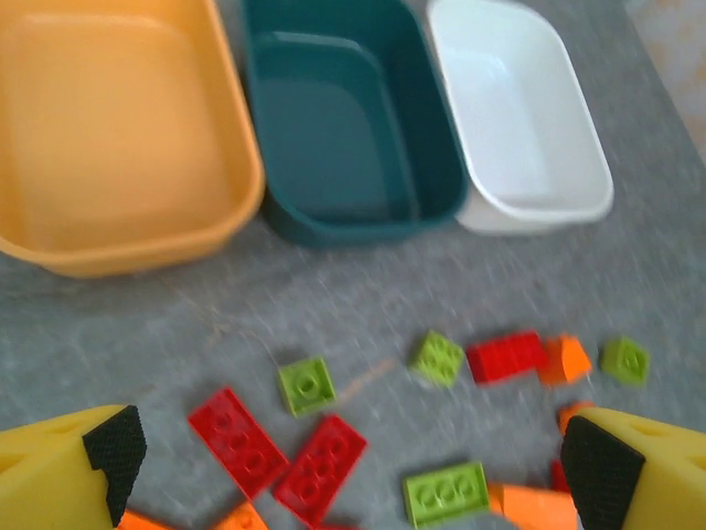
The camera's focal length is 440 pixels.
> Suppose a caption reads 'the green lego located at (626, 359) appears on the right side of the green square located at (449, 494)'. Is the caption correct?
Yes
> To move the light orange tub located at (130, 166) farther from the frame's centre, would a right or left pan of the camera help?
Right
> Is it wrong to say the green square isn't to the left of the red lego located at (224, 424)?
No
> If this photo were printed and then turned round through a full circle, which side would the light orange tub located at (130, 166) be on, left or right?
Left
> Starting from the middle of the photo, should the arm slide right or left to avoid the green lego located at (626, 359)?
Left
